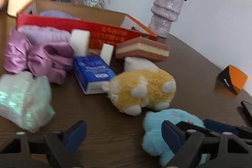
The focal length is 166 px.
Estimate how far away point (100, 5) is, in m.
2.057
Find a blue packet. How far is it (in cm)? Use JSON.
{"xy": [93, 72], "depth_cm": 24.8}
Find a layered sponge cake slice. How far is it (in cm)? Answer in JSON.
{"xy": [142, 49], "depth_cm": 28.6}
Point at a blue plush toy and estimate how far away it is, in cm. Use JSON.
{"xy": [153, 138], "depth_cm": 17.4}
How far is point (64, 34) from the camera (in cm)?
26.9
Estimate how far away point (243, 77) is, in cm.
51.8
